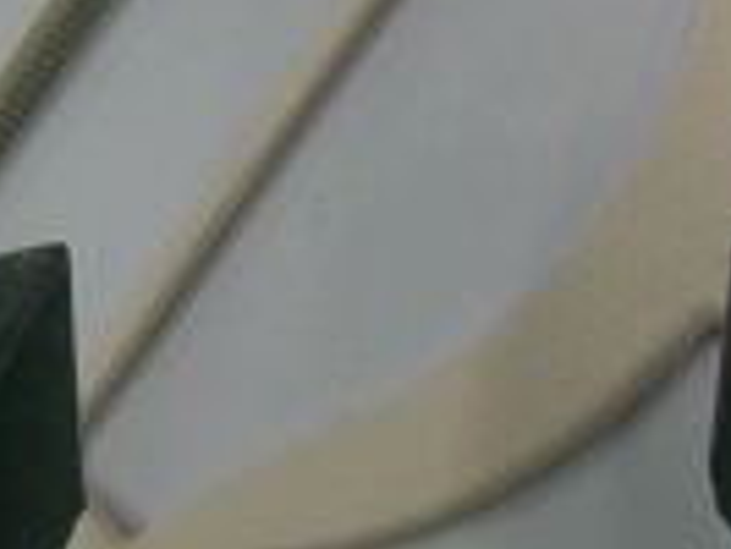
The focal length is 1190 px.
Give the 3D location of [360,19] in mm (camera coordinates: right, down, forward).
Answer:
(-1, -38, 174)

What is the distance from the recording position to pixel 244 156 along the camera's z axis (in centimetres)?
17.6

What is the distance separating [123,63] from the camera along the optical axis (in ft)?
0.64

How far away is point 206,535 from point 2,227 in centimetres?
6.8

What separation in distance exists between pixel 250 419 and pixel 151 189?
43 millimetres

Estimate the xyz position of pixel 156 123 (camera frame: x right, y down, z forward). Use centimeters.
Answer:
(-3.3, -2.4, 18.7)

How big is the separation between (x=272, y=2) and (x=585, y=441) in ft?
0.28

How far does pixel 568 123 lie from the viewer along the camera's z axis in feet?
0.50

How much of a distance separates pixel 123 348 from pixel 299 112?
44 millimetres

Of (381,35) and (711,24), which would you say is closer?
(711,24)

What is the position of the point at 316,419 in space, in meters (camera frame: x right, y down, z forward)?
(-0.007, 0.019, 0.158)

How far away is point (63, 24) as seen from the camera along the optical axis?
20.5 centimetres

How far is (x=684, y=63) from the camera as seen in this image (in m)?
0.15

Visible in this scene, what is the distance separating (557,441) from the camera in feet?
0.46

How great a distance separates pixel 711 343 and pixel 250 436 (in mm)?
62

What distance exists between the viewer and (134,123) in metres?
0.19

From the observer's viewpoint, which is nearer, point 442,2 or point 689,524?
point 689,524

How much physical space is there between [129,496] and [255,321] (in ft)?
0.10

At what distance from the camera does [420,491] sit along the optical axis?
14.7cm

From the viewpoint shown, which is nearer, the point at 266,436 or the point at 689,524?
the point at 689,524

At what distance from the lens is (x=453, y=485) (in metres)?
0.15
